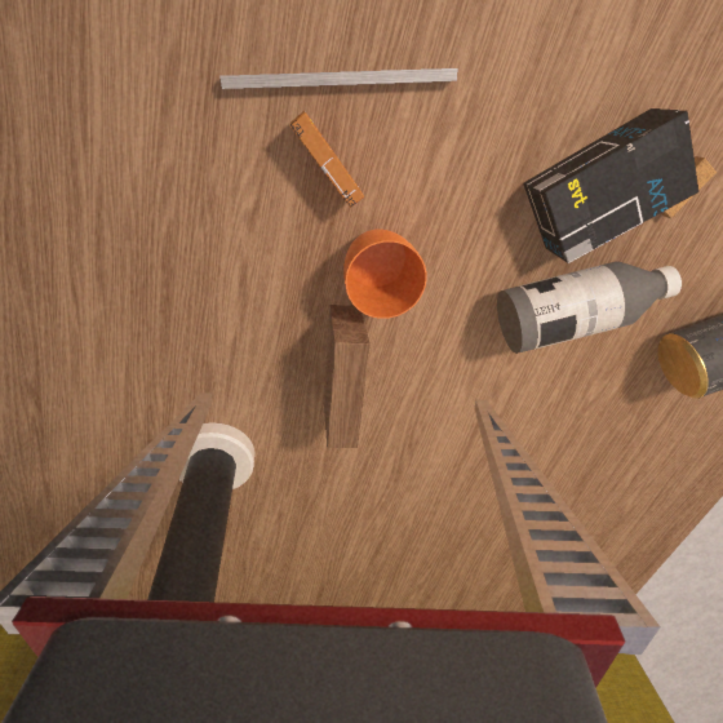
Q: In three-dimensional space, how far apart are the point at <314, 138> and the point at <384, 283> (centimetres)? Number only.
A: 14.7
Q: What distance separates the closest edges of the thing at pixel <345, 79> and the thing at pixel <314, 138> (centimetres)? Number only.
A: 1.7
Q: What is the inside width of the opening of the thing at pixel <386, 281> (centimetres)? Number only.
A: 6.6
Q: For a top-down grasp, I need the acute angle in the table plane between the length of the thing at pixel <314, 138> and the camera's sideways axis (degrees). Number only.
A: 54
